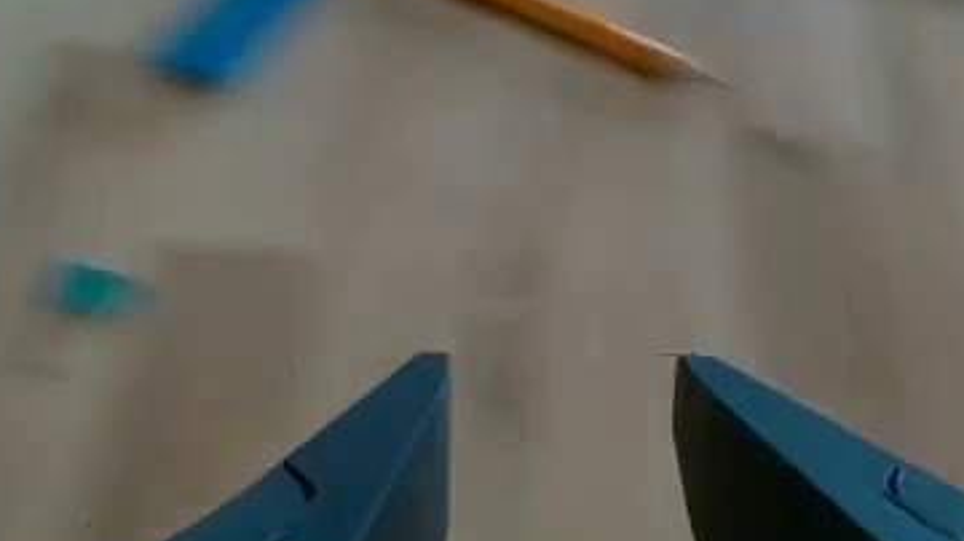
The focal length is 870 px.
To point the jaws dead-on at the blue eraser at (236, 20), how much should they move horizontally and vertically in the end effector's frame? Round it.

Left by 8 centimetres, up by 3 centimetres.

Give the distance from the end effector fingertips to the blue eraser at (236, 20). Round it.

Roughly 17 centimetres.

